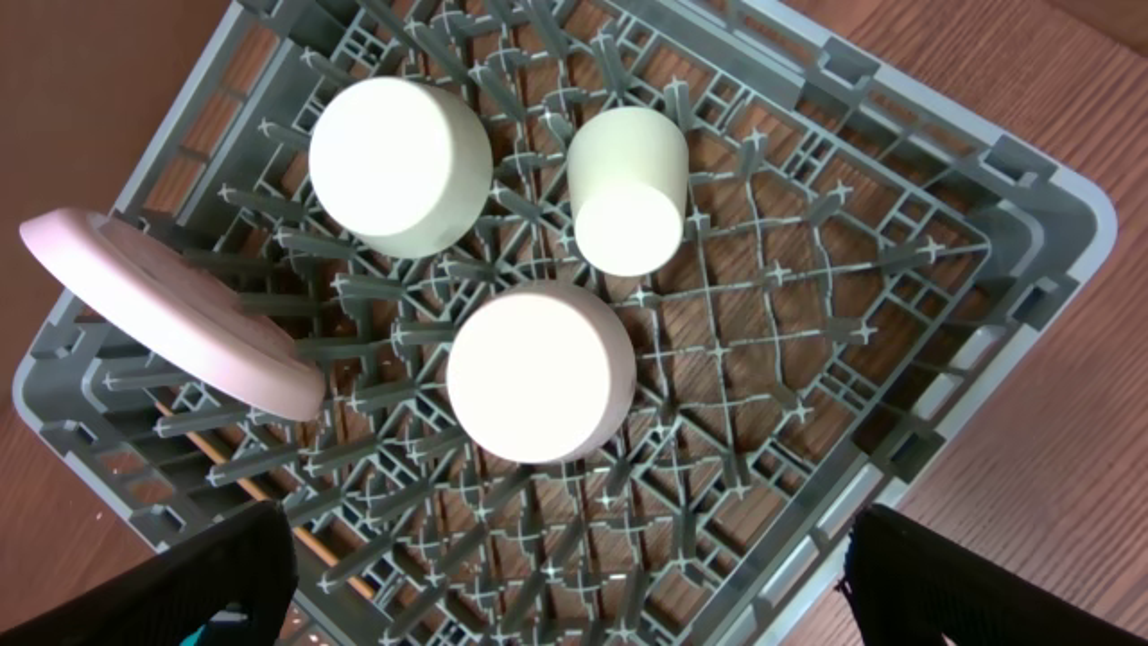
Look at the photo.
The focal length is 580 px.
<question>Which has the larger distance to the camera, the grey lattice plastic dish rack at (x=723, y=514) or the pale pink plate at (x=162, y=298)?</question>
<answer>The grey lattice plastic dish rack.</answer>
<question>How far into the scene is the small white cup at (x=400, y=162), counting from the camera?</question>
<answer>~0.355 meters.</answer>
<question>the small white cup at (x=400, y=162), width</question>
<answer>~0.113 meters.</answer>
